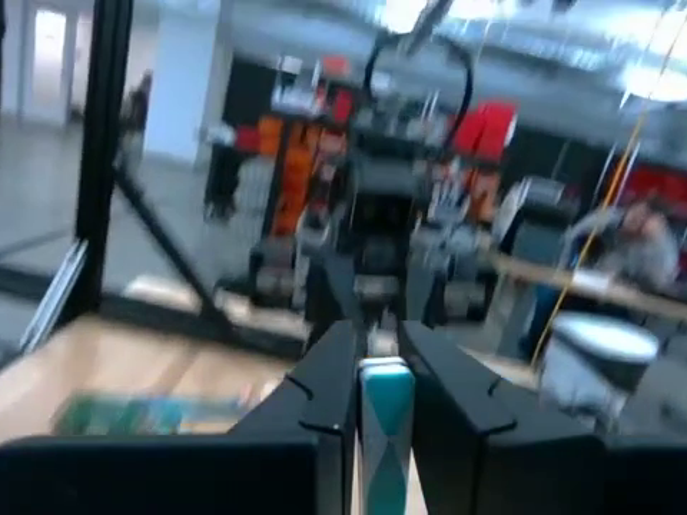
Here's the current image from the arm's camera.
Work out how far pixel x=186, y=261 is from the thin teal-and-white stick packet at x=385, y=428.
Answer:
Approximately 0.60 m.
Estimate how far pixel x=663, y=143 lies from pixel x=611, y=169 in the physical scene.
Answer:
Straight line: 0.44 m.
Determine the distance from pixel x=296, y=175 to pixel x=369, y=434.
Answer:
Straight line: 2.43 m.
Find the distance between pixel x=384, y=362 and the camera.
Answer:
It's roughly 0.09 m from the lens.
I'd like the distance from the camera to the thin teal-and-white stick packet at x=385, y=428.
Answer:
Roughly 0.09 m from the viewpoint.
I'm checking: pixel x=296, y=175 further than 1 m from the camera? Write 1 for yes and 0 for no.
Answer:
1
i need the depth for pixel x=663, y=143
Answer:
The depth is 4.05 m.
